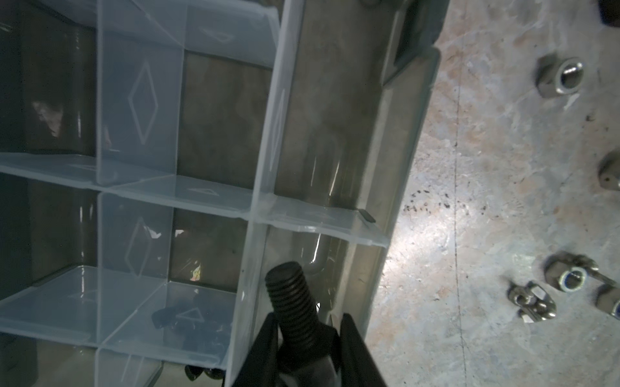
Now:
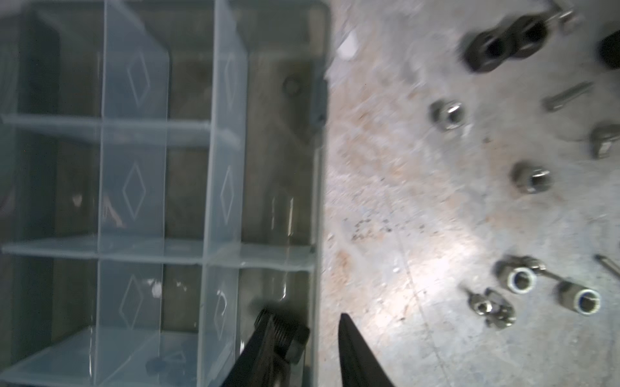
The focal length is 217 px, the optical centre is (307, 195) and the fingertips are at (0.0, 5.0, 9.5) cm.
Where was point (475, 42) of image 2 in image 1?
out of view
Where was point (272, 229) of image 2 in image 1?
[311, 184]
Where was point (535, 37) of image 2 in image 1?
out of view
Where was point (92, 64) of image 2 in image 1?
out of view
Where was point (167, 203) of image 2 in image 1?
[182, 129]
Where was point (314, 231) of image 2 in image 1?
[364, 194]
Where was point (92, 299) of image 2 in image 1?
[82, 235]
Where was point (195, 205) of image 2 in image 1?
[218, 138]
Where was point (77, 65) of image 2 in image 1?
out of view
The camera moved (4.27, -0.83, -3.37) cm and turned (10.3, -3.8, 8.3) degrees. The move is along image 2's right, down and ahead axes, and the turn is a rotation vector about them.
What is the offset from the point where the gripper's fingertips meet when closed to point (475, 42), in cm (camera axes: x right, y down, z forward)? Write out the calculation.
Match in image 1: out of view, so can't triangulate
Depth ~ 15.5 cm
Right of the camera ~ 12.1 cm
Down from the camera ~ -10.3 cm
Offset = (right, down, depth) - fingertips = (12.1, -10.3, 15.5) - (0.0, 5.0, 9.5) = (12.1, -15.3, 6.0) cm
Is that point where the fingertips would close? no
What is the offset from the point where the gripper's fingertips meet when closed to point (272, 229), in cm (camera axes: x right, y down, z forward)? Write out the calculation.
Match in image 1: (311, 184)
Lens distortion: small
With the camera's turn undone = (311, 184) rotated by (-10.3, 3.8, -8.3) degrees = (327, 222)
Parallax in x = 327 - 272 = 55 px
Pixels from centre = 327 - 307 = 20 px
Depth = (focal length * move right - pixels from centre * move ahead) / parallax = (217 * 4.27 - 20 * (-3.37)) / 55 = (926.59 - (-67.4)) / 55 = 993.99 / 55 = 18.1 cm
Right of the camera = (x - centre x) * depth / focal length = (272 - 307) * 18.1 / 217 = -2.9 cm
Down from the camera = (y - centre y) * depth / focal length = (229 - 195) * 18.1 / 217 = 2.8 cm
Offset = (right, down, depth) - fingertips = (-2.9, 2.8, 18.1) - (0.0, 5.0, 9.5) = (-2.9, -2.2, 8.6) cm
Is that point where the fingertips would close? no
